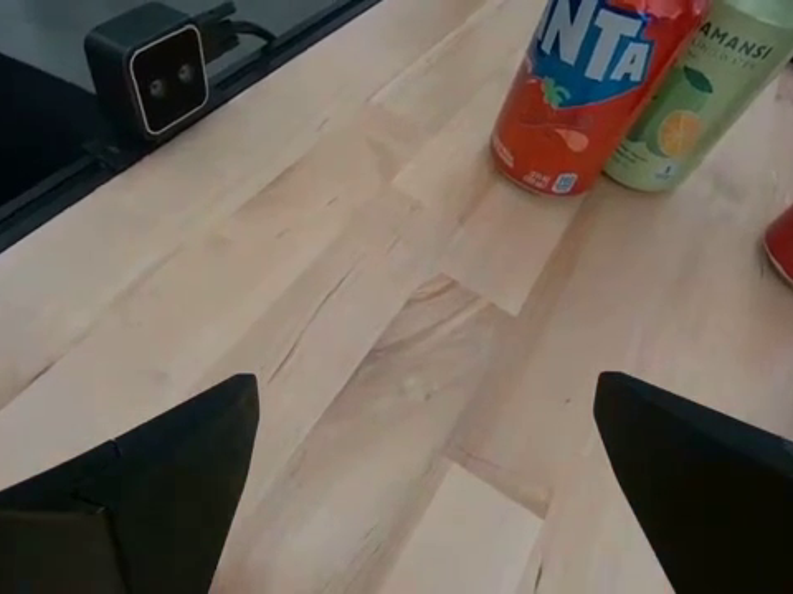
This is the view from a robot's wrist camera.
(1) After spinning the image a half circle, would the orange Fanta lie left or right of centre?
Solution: left
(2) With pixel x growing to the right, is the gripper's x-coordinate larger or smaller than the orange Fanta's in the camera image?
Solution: smaller
